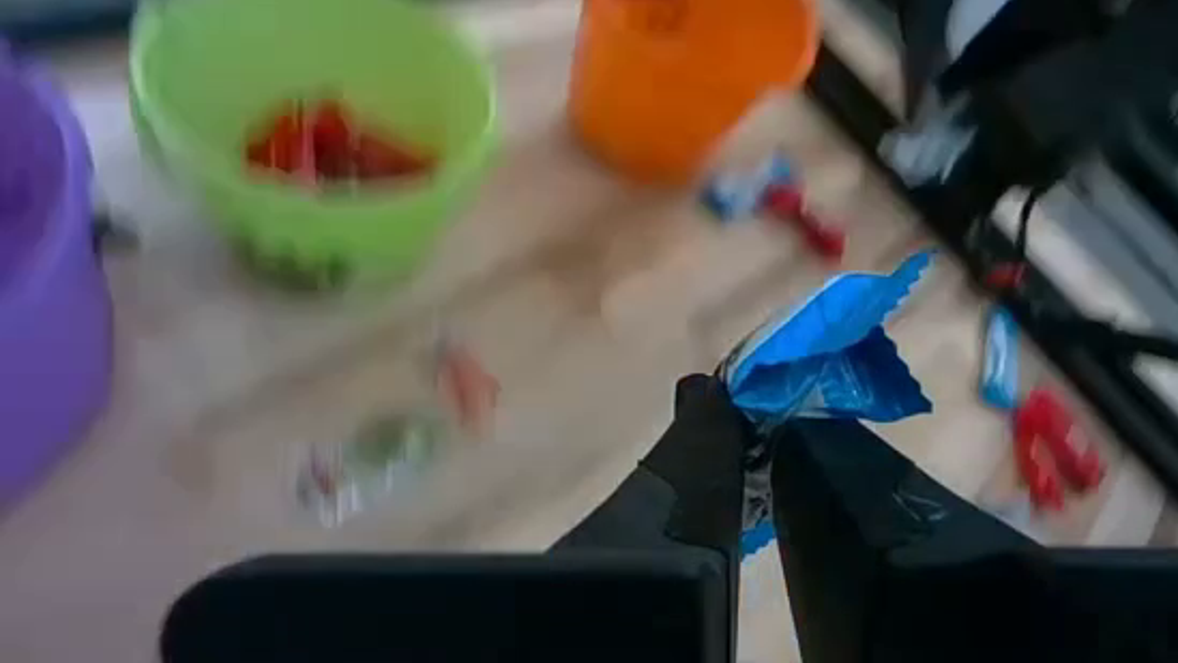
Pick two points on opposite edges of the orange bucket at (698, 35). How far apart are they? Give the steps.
Actual span ≈ 15.3 cm
Opposite edges: (577, 42), (813, 54)
Span in the image = √((813 − 577)² + (54 − 42)²) = 236 px
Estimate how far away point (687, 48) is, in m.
0.55
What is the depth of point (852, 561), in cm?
6.2
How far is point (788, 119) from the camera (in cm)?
63.9
